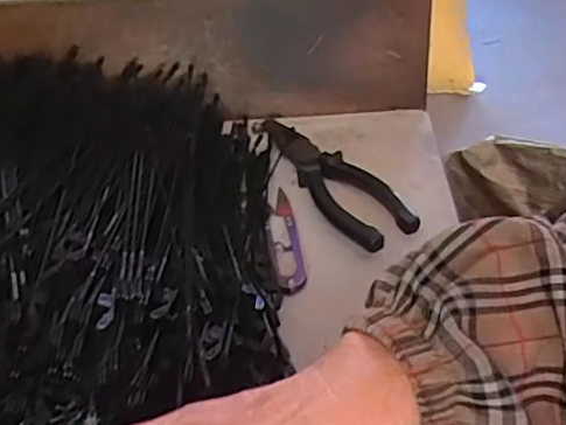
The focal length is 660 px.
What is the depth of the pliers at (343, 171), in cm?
48.5
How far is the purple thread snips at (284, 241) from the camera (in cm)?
43.7
